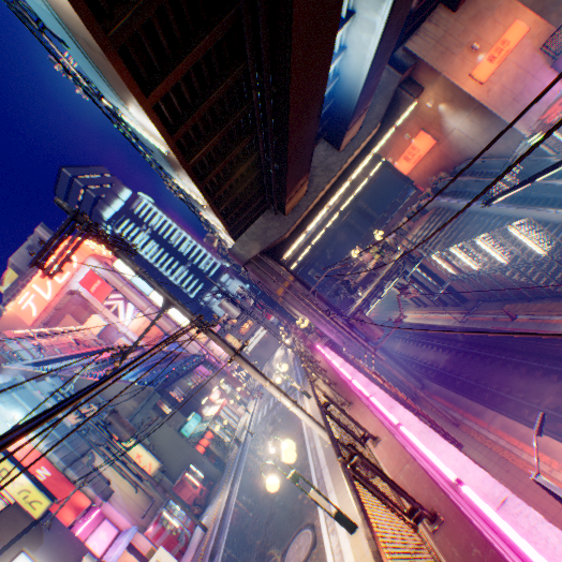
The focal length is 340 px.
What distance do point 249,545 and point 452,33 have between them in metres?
29.9

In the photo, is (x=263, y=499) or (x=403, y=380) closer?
(x=263, y=499)

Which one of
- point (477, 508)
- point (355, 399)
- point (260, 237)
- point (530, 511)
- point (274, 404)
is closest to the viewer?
point (530, 511)

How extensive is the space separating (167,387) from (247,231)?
15387 mm

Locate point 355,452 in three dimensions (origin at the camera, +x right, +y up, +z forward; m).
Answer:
(0.88, -2.05, 4.07)

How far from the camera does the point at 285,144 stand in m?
13.3

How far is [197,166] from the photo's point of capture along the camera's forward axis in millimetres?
12284

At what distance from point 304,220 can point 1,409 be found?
20341 mm

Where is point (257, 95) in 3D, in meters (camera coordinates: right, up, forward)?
(-0.76, 5.71, 10.93)

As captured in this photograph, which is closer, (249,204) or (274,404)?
(249,204)

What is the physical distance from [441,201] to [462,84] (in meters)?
7.25

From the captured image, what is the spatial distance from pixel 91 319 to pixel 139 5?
43.1 metres

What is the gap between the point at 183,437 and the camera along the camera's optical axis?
74.9 ft

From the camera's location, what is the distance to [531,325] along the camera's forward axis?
18.1 meters

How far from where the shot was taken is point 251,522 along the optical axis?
40.0 ft

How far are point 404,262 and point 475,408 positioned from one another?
12977mm

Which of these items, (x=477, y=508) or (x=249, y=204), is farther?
(x=249, y=204)

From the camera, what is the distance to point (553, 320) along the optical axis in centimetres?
1700

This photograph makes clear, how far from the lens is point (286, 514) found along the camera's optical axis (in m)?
10.3

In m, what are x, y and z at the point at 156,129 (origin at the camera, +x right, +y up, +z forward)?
(-3.17, 3.80, 8.65)

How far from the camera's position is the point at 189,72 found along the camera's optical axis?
8727 mm

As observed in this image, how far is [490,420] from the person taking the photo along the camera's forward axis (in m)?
15.4

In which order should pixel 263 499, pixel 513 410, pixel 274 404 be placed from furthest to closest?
1. pixel 274 404
2. pixel 513 410
3. pixel 263 499
